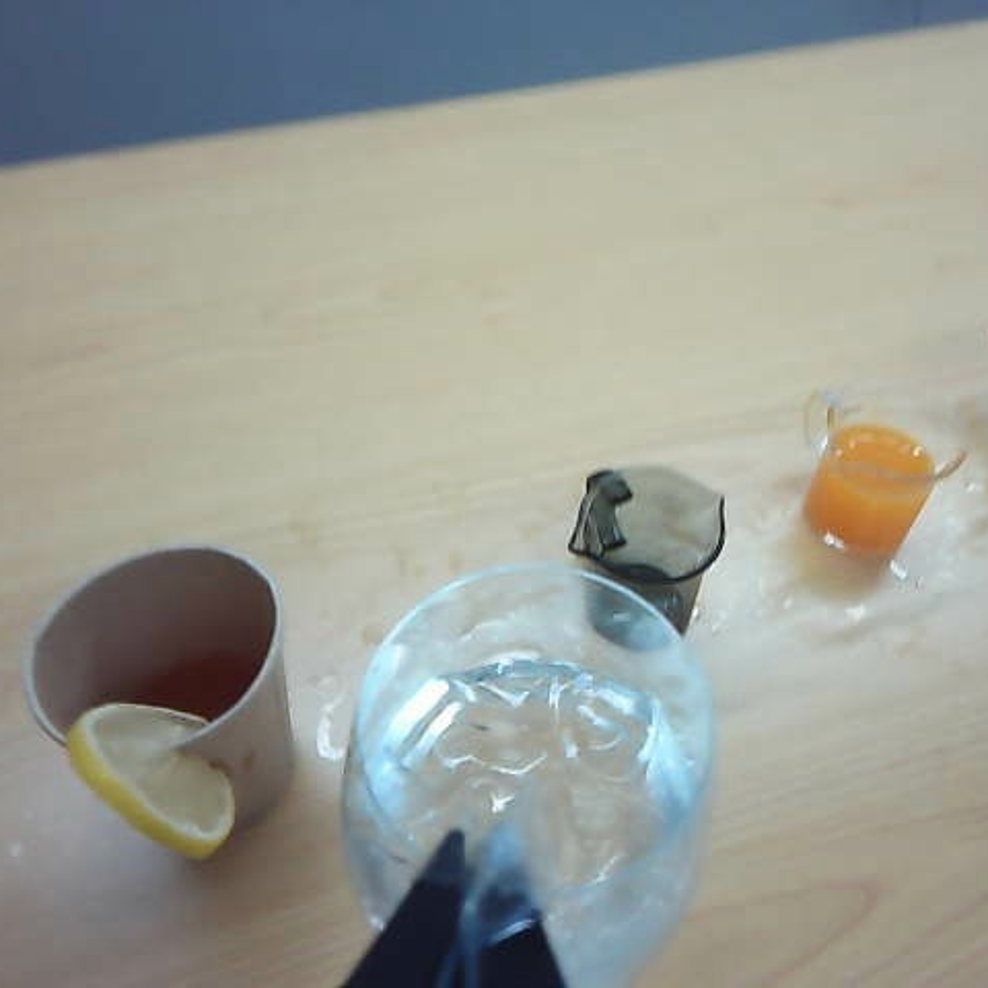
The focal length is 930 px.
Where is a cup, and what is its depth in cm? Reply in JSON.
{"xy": [173, 628], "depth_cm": 33.5}
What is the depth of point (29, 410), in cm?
47.2
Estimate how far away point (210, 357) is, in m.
0.503
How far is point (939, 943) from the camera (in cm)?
33.5
